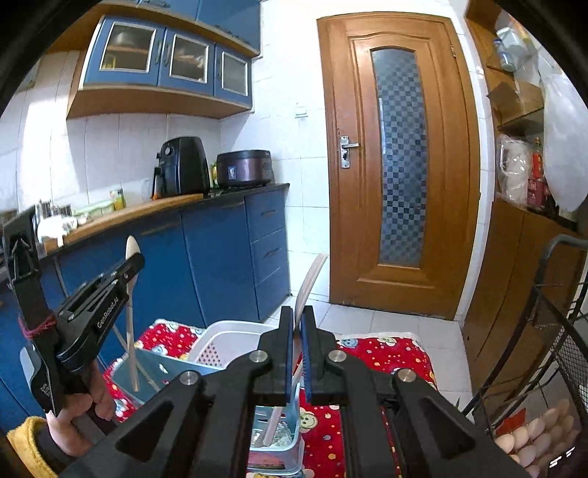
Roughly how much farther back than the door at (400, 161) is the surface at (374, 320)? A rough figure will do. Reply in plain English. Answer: The distance from the camera to the surface at (374, 320) exceeds that to the door at (400, 161) by 27 cm.
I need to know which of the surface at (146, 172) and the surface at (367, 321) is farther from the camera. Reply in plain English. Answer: Ranking the surface at (146, 172) and the surface at (367, 321) by depth, the farther comes out as the surface at (367, 321).
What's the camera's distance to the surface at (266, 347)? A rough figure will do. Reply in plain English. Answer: The surface at (266, 347) appears at a camera distance of 9 cm.
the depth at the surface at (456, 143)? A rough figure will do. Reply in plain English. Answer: Relative to the camera, the surface at (456, 143) sits at a depth of 84 cm.
